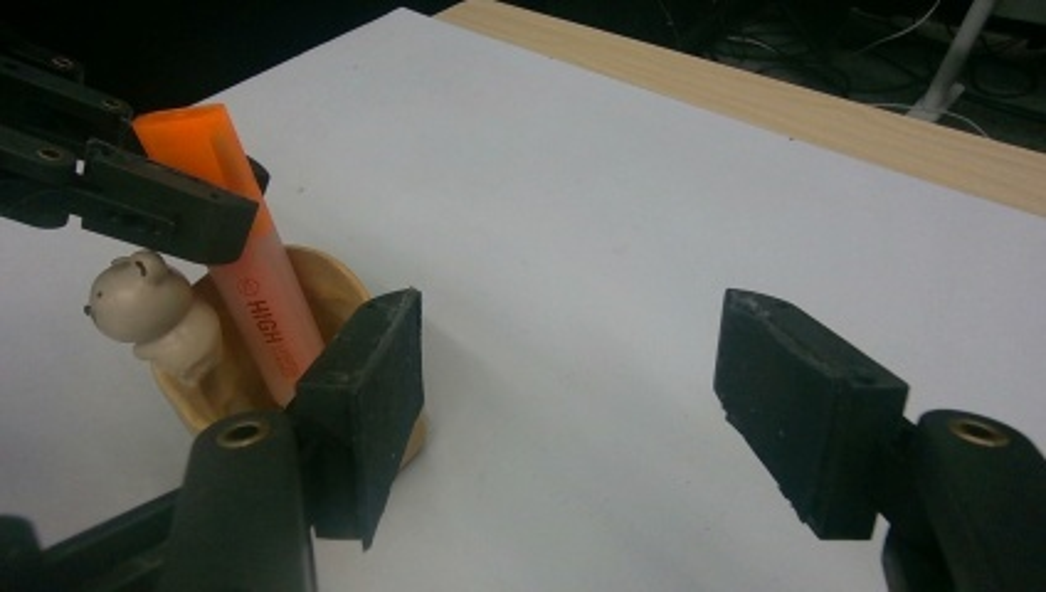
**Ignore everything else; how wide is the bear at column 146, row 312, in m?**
about 0.023 m

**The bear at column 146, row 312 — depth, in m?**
about 0.153 m

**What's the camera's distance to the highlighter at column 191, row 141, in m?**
about 0.152 m

